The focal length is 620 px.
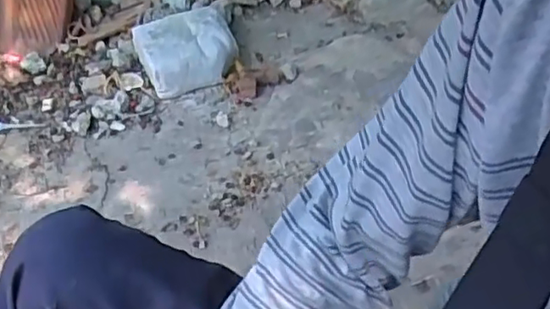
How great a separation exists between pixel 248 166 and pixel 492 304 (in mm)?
1045

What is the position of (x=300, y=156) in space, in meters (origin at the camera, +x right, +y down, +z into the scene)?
(0.051, 0.003, 1.345)

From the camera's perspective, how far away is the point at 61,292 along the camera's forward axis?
0.49 m

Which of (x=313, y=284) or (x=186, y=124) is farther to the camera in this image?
(x=186, y=124)

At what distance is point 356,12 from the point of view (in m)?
1.76

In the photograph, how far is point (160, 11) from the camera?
5.347 feet

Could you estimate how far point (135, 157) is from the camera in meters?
1.34

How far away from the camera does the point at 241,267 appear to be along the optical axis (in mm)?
1159

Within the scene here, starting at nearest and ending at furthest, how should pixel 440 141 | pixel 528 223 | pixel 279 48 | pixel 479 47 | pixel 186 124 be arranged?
pixel 528 223 → pixel 479 47 → pixel 440 141 → pixel 186 124 → pixel 279 48

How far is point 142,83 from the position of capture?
1.51m

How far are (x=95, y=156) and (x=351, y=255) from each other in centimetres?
101.1

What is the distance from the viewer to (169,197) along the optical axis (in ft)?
4.16

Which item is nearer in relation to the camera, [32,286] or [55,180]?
[32,286]

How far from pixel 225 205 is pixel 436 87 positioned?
93.2 cm

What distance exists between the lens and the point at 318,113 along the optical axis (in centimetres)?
144.0

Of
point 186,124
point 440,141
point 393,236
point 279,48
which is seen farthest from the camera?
point 279,48

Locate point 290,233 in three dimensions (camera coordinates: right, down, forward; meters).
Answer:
(0.011, 0.062, 0.498)

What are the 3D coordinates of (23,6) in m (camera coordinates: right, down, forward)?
(-0.673, -0.398, 1.588)

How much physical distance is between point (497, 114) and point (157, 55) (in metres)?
1.20

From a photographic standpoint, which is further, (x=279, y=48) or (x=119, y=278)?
(x=279, y=48)

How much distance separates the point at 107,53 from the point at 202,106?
0.32 meters

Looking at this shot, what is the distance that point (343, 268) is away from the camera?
0.47 metres

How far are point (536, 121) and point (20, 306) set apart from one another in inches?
16.71
